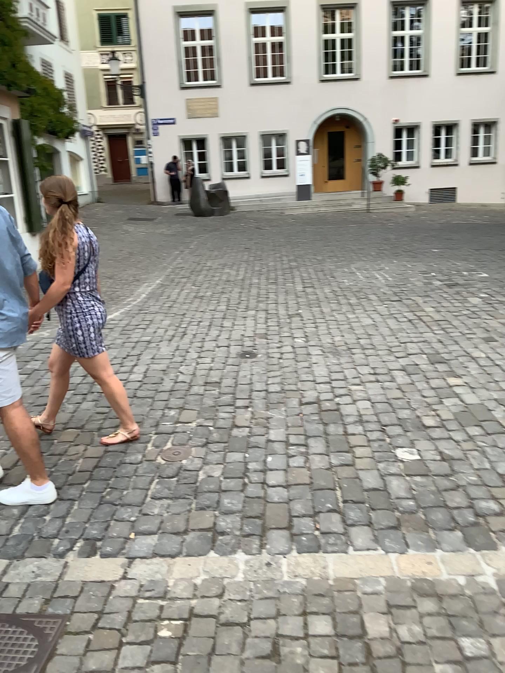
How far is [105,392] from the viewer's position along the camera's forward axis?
3473mm

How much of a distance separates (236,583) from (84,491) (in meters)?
1.10

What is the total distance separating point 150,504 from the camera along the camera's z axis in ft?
9.52

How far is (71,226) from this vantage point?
309 cm

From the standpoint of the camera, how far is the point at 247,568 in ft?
7.98

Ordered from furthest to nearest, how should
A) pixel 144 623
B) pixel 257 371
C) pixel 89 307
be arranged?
1. pixel 257 371
2. pixel 89 307
3. pixel 144 623

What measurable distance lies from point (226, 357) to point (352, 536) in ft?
8.44

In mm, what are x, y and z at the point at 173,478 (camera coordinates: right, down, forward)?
(-446, 804, 3135)

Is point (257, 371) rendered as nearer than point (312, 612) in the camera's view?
No

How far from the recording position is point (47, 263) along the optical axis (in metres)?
2.99

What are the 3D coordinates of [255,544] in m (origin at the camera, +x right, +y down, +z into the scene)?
(0.01, 0.96, 2.58)

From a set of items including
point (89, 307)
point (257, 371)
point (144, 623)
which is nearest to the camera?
point (144, 623)

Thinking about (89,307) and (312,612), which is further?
(89,307)

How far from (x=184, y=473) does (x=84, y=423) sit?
1.03m

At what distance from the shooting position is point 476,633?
2.06 metres

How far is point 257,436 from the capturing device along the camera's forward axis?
141 inches

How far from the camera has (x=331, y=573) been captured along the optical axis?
239cm

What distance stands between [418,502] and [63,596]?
5.64 ft

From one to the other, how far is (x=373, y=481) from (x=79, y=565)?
1545mm

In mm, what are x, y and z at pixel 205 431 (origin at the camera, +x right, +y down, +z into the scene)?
(-316, 631, 3666)

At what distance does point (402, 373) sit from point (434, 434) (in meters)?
1.01

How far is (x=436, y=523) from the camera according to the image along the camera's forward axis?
268cm
